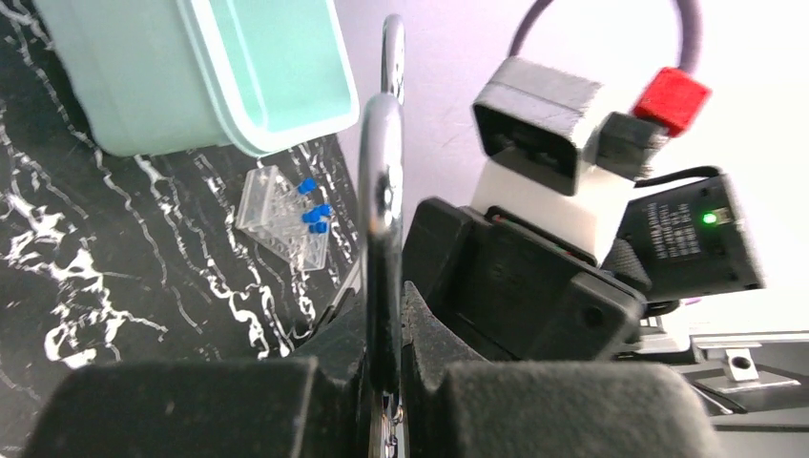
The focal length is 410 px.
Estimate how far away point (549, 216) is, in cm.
16.5
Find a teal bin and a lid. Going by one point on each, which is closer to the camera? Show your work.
Teal bin: pixel (197, 73), depth ~ 24.3 cm
Lid: pixel (274, 62), depth ~ 42.5 cm
Comparison: 24.3 < 42.5
Closer: teal bin
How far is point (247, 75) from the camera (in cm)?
43.6
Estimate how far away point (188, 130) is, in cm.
26.6
